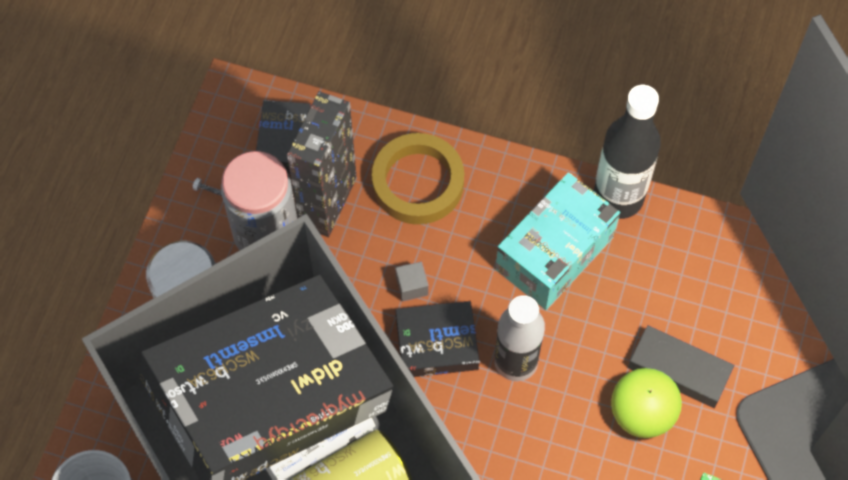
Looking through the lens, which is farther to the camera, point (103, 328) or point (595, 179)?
point (595, 179)

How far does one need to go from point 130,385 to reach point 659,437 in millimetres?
579

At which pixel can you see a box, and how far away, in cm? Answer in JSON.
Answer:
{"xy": [437, 338], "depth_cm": 175.1}

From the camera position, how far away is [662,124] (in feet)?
9.32

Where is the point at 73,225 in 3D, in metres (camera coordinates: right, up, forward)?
(-0.605, 0.025, 2.763)

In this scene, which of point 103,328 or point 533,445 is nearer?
point 103,328

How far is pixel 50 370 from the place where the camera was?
2.66 metres

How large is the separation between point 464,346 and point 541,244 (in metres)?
0.14

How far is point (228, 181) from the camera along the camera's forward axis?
1.70 meters

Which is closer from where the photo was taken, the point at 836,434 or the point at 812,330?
the point at 836,434

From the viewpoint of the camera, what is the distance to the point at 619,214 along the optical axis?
1773 mm

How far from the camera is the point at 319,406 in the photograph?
5.095 ft

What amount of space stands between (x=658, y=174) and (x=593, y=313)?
1051mm

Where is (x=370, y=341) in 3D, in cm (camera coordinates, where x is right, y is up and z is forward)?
(-5.6, -10.6, 166.6)

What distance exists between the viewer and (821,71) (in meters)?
1.41

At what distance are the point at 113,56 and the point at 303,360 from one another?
146.5 cm

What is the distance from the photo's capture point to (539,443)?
173.1 cm

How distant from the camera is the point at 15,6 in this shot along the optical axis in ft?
9.66
